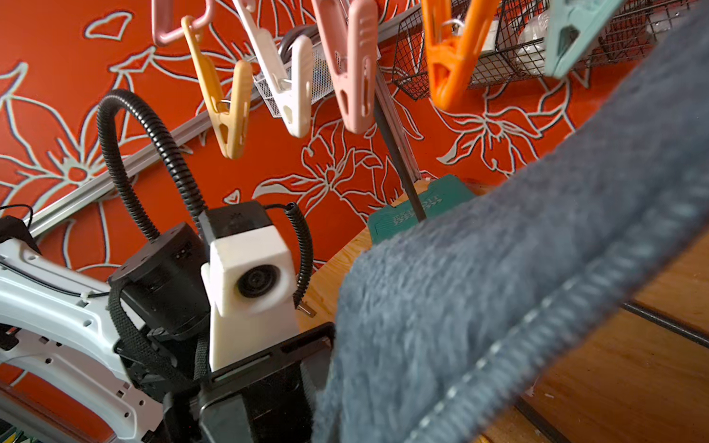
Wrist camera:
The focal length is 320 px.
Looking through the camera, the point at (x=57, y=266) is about 0.320 m away.
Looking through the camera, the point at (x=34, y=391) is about 0.628 m away.
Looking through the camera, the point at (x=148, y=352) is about 0.263 m away.
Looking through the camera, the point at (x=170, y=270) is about 0.225 m away.
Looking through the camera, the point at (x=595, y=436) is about 0.321 m away.
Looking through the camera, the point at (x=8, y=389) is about 0.602 m away.
